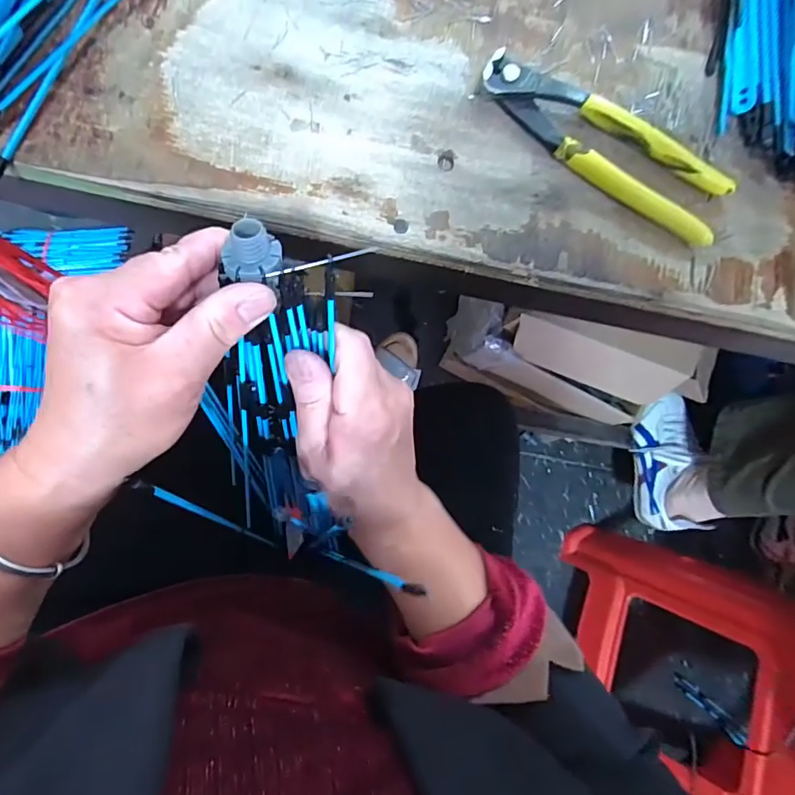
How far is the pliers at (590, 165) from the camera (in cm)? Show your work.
Opposite edges: (490, 56), (720, 196)
Real span across the view ≈ 16.2 cm
Span in the image = √((720 − 490)² + (196 − 56)²) = 269 px
Focal length ≈ 490 px
Distance = focal length × real span ÷ span in the image = 490 × 16.2 ÷ 269 = 29.5 cm
